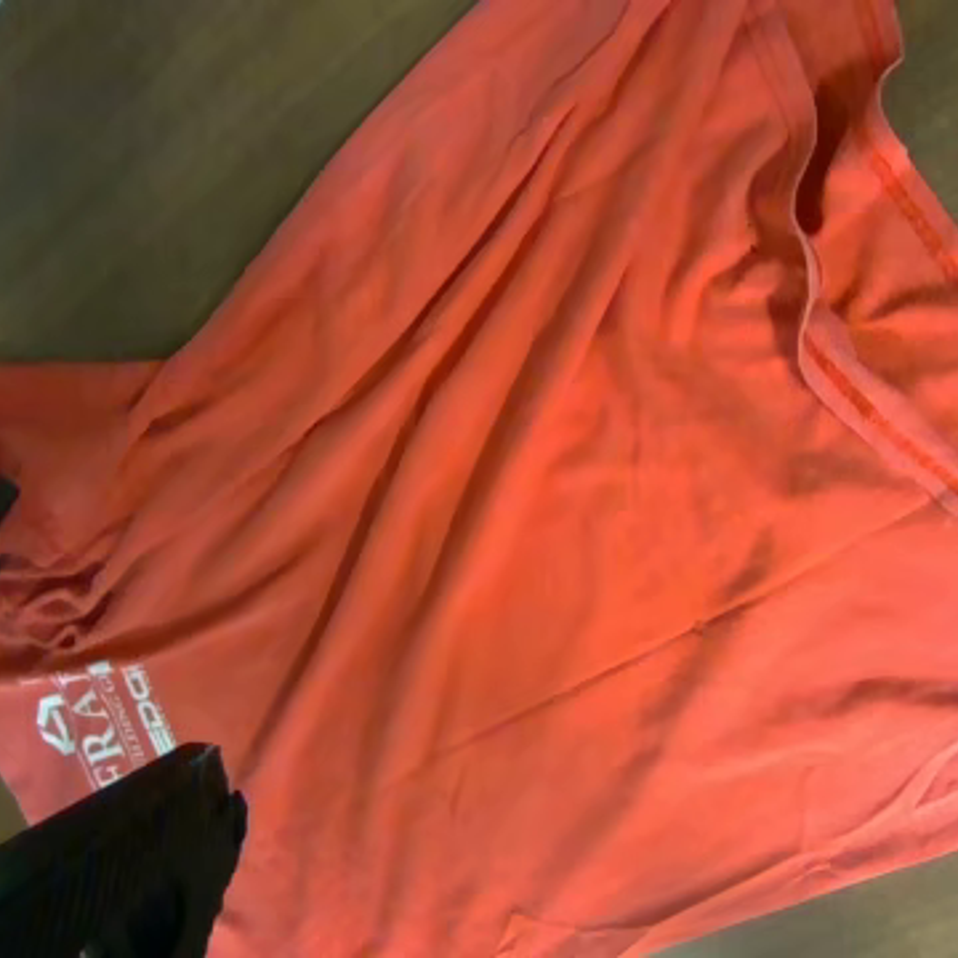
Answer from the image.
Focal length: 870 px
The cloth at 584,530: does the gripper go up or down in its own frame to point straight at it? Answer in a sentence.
It's down.
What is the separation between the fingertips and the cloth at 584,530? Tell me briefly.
32.1 centimeters in a straight line.
